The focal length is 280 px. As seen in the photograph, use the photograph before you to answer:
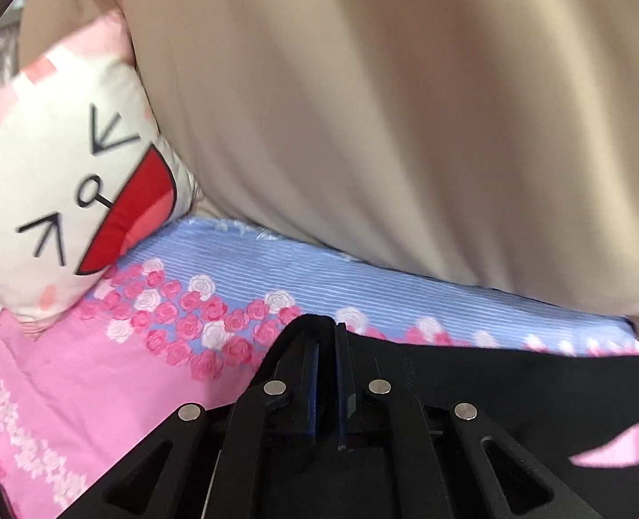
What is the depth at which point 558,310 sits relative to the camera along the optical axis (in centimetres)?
36.1

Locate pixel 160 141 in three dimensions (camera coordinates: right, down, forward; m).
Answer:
(-0.218, -0.162, 0.307)

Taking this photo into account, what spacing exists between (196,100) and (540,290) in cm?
51.6

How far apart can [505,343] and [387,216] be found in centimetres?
25.9

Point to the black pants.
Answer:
[527, 380]

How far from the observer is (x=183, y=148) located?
0.327 metres

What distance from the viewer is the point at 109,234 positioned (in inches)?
10.96

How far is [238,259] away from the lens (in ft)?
1.249

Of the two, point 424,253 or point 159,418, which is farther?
point 424,253

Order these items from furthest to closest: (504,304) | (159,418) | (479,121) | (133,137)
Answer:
(504,304)
(133,137)
(159,418)
(479,121)

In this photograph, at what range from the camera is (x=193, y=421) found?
6.1cm

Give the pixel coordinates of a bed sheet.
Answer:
(81, 402)

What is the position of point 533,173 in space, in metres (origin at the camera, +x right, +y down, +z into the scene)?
(0.182, -0.075, 0.176)

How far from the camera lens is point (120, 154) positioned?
25.2cm

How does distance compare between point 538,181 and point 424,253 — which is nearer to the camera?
point 538,181

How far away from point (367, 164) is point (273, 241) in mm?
203

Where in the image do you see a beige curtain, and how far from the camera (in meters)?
(416, 121), 0.207 meters

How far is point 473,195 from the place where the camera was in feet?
0.776

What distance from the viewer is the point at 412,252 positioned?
1.131 ft

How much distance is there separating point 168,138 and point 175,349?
281 mm
